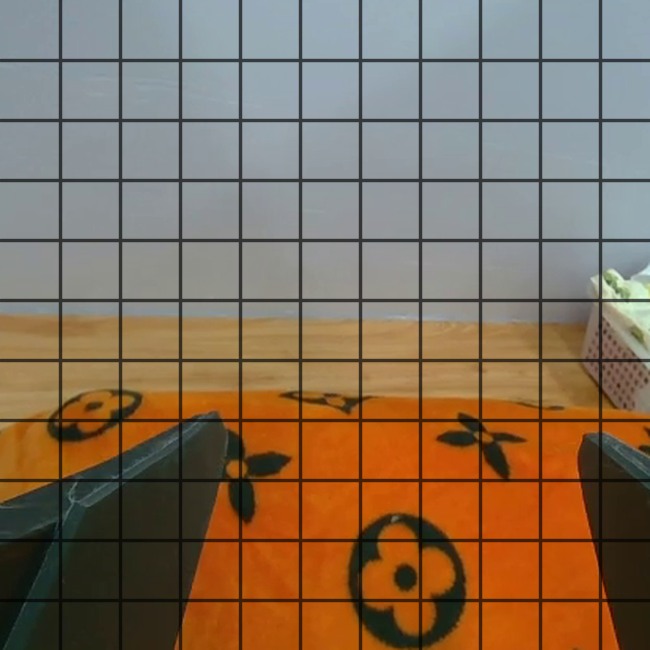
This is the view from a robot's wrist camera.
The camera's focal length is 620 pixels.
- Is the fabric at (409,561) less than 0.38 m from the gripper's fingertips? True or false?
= True.
